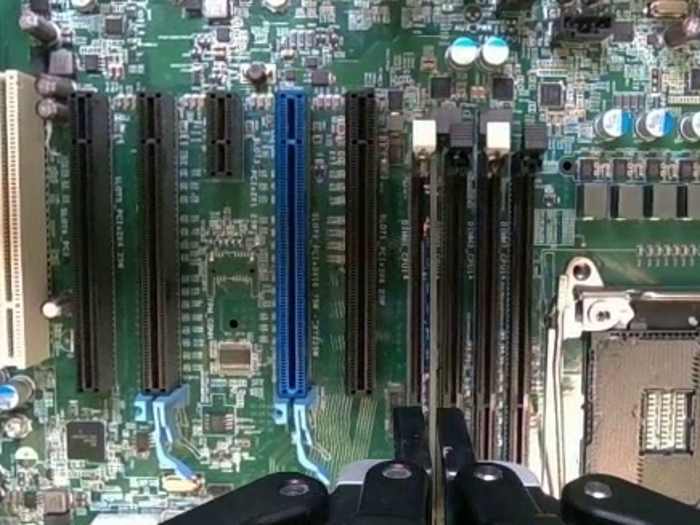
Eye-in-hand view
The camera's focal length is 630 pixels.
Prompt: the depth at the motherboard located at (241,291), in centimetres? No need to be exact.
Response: It's about 20 cm away.

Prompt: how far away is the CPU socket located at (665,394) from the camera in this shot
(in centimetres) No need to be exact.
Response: About 19 cm from the camera.

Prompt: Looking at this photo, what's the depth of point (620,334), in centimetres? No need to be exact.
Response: It's 19 cm away.

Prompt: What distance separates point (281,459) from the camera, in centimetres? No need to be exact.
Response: It's about 20 cm away.

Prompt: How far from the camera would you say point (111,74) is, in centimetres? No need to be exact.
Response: Roughly 19 cm from the viewpoint.

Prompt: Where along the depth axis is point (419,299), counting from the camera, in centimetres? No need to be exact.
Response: About 19 cm from the camera.

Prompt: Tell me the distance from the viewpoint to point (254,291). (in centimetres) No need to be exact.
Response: The depth is 20 cm.

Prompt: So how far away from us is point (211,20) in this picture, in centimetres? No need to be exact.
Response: Estimated at 19 cm.

